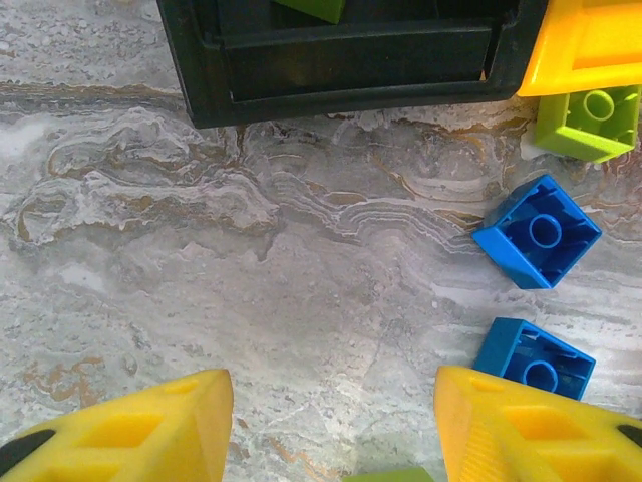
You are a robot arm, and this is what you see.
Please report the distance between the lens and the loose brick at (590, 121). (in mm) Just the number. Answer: 158
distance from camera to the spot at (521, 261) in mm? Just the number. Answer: 146
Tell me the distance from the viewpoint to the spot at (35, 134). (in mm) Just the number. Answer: 155
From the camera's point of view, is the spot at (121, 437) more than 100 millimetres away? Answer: No.
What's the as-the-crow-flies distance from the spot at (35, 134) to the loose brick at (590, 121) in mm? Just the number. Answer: 224
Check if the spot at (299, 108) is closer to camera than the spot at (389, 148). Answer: Yes.
